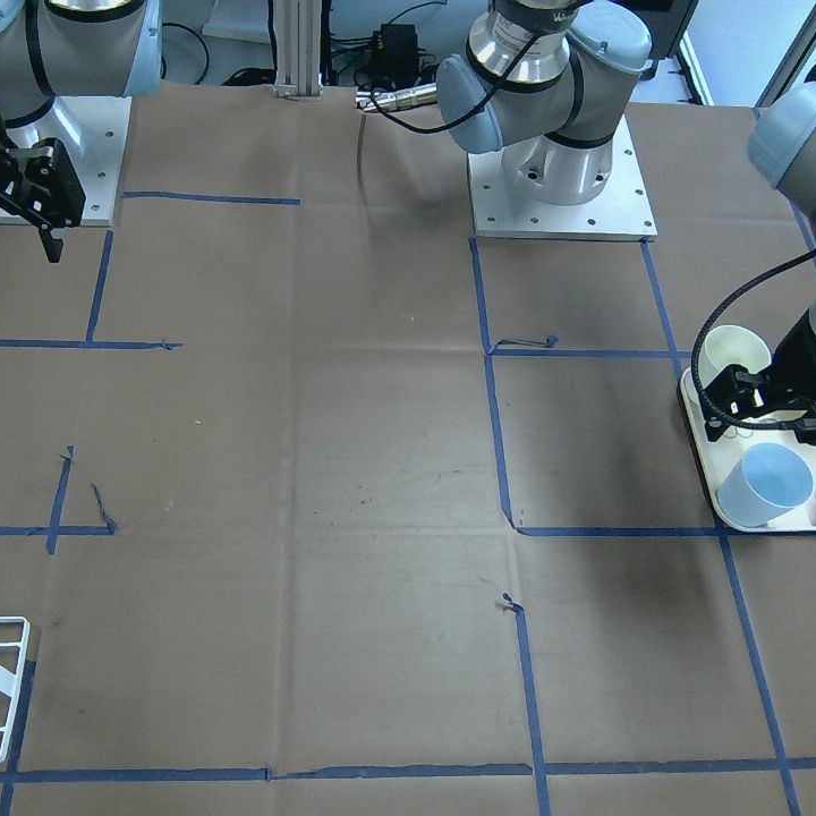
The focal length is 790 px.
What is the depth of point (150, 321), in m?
0.983
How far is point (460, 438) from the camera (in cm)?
91.7
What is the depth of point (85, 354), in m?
0.951
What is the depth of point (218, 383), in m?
0.941
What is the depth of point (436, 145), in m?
1.143
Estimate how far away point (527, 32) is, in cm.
82.8
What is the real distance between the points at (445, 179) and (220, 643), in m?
0.705
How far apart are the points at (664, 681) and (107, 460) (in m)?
0.634
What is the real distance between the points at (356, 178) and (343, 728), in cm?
73.1
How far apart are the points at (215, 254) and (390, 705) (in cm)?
60.1
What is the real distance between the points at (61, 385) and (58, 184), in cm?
44.1
